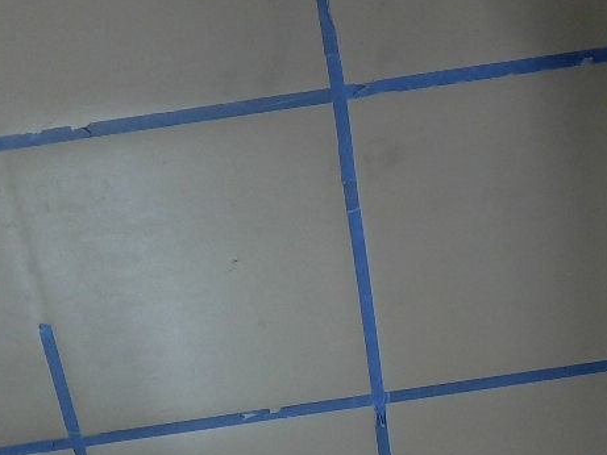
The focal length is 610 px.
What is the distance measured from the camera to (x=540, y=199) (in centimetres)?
44.3

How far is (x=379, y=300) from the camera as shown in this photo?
0.463 metres

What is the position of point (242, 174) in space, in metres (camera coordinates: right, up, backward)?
(-0.043, 0.038, -0.448)

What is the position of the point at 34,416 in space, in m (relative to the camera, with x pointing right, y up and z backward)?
(-0.212, -0.150, -0.491)

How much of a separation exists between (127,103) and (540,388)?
1.246ft

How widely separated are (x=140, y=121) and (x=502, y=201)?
0.266 m

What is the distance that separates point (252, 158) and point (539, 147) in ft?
0.679

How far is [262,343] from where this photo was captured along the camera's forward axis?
0.473 metres

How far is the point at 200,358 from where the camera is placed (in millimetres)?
477

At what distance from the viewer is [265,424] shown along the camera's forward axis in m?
0.486

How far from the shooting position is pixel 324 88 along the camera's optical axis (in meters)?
0.434

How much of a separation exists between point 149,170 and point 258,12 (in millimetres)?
134

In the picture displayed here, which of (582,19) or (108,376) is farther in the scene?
(108,376)

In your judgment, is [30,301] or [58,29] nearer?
[58,29]

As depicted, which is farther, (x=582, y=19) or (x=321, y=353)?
(x=321, y=353)

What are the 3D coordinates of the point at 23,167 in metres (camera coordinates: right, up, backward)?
(-0.199, 0.042, -0.453)

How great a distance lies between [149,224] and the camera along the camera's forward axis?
0.457 m

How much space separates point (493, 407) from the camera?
0.477 metres

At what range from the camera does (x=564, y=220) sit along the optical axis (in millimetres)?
446

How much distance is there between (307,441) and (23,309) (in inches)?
9.50

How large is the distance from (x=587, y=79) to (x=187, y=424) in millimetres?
398
